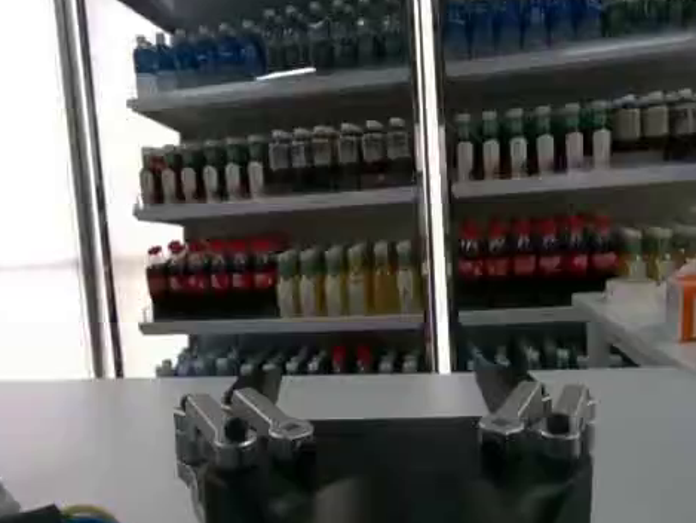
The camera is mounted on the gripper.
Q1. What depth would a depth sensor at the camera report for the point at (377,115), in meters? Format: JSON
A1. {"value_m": 1.65}

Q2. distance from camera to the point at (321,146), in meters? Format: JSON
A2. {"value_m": 1.46}

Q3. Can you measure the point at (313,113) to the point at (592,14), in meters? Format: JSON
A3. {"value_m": 0.86}

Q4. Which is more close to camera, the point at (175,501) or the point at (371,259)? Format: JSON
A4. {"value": "point at (175,501)"}

